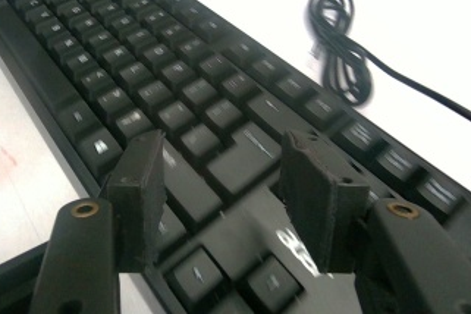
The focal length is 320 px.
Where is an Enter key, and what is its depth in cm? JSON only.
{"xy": [239, 168], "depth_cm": 14.0}
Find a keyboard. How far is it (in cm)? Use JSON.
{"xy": [131, 63], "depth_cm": 18.3}
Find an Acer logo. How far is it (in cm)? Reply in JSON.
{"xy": [286, 236], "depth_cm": 12.6}
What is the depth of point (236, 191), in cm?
13.4
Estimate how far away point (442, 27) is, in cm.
23.4
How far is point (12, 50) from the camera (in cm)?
19.6
